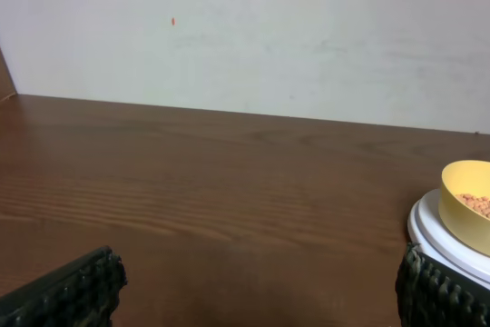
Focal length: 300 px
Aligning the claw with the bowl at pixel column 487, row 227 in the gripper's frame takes 20 centimeters to the right and 9 centimeters down.
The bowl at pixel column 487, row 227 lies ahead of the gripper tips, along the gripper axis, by 13 centimeters.
